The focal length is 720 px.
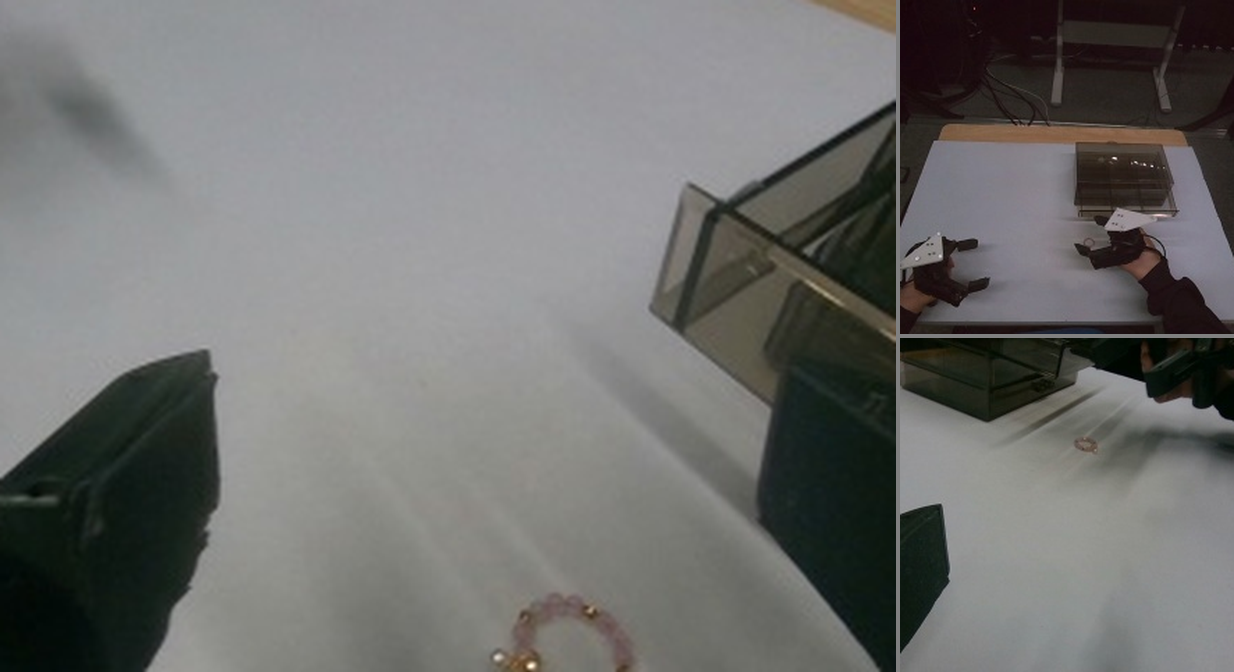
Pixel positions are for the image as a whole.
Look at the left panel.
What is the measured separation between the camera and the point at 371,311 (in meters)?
0.232

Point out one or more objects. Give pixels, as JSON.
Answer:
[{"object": "small pink bead ring", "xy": [571, 656]}]

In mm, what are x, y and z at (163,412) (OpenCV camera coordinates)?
(-32, 9, 78)

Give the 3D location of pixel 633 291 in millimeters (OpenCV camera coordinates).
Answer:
(61, -15, 239)

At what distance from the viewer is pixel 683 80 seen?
1.080 ft

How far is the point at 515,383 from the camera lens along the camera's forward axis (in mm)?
213

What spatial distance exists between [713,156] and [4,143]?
29.2 centimetres

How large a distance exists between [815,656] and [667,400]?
74mm

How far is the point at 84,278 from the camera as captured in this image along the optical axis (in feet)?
0.788

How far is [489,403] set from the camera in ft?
0.681

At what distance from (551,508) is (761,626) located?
0.179 ft

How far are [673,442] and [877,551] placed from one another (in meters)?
0.125

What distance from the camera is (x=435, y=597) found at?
0.554ft

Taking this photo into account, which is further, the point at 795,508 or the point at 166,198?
the point at 166,198

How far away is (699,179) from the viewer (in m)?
0.281

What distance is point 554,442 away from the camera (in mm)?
199

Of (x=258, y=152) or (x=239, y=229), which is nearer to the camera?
(x=239, y=229)

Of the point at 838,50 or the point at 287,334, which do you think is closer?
the point at 287,334
